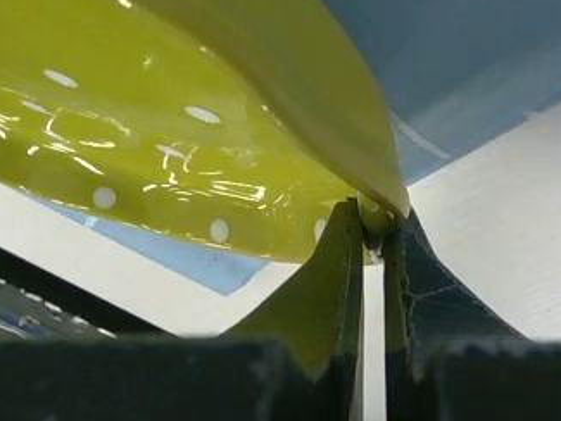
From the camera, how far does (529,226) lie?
0.191 m

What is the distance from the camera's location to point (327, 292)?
0.095 meters

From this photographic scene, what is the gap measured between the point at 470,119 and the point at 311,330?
9.8cm

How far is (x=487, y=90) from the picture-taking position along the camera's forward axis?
5.97 inches

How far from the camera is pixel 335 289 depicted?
0.096m

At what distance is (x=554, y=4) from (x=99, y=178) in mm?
133

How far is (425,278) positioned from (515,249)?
0.384ft

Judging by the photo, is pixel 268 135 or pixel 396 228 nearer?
pixel 396 228

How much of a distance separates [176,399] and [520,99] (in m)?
0.134

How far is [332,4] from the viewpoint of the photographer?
0.147 meters

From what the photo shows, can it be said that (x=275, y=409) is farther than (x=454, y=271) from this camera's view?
No

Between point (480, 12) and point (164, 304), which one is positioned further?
point (164, 304)

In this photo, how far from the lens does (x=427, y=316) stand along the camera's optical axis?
0.084 m

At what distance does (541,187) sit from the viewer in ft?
0.571

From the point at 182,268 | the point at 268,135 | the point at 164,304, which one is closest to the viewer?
the point at 268,135

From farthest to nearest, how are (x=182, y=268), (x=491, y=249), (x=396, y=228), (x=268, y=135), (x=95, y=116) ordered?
(x=182, y=268)
(x=491, y=249)
(x=95, y=116)
(x=268, y=135)
(x=396, y=228)

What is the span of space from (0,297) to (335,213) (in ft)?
1.130

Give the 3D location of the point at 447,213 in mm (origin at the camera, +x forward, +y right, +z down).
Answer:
(199, 50, 1)

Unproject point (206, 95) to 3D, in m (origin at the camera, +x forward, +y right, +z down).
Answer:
(0.144, -0.015, -0.024)

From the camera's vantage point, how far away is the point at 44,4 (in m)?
0.133

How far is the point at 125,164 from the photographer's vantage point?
0.639ft

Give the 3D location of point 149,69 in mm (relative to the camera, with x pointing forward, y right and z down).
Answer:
(144, -27, -30)

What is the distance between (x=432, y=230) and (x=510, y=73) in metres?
0.075
